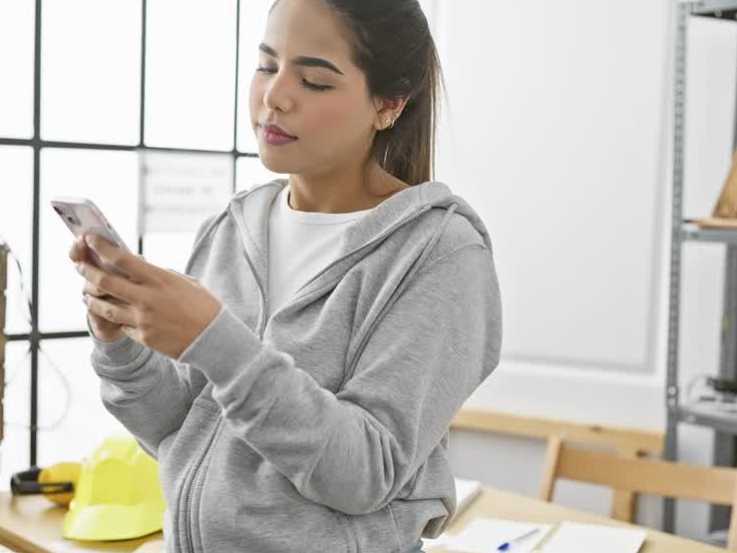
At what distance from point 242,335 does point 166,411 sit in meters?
0.26

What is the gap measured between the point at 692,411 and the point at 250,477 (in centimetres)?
242

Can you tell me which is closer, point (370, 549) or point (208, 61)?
point (370, 549)

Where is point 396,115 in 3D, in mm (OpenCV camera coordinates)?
(29, -171, 1196)

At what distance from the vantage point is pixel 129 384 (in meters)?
1.12

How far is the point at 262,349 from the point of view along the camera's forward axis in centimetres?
92

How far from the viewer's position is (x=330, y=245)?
3.77ft

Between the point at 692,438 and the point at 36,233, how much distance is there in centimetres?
210

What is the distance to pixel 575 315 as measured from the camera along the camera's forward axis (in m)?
3.52

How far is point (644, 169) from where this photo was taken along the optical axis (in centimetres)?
340

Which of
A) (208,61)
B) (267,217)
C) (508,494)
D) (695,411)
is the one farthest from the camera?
(208,61)

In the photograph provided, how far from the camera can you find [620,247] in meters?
3.44

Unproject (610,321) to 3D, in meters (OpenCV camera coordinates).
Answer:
(0.73, 0.14, 3.48)

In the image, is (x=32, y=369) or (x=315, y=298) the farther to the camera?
(x=32, y=369)

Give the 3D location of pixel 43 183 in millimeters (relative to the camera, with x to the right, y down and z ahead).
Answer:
(-1009, -290, 3412)

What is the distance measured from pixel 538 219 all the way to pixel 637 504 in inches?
36.4

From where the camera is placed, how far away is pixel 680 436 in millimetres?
3491

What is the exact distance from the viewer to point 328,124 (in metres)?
1.12

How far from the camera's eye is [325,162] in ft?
3.73

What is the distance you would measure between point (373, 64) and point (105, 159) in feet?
8.47

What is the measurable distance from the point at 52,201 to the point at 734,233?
2436 mm

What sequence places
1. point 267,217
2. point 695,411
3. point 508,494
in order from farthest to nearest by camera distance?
point 695,411 → point 508,494 → point 267,217
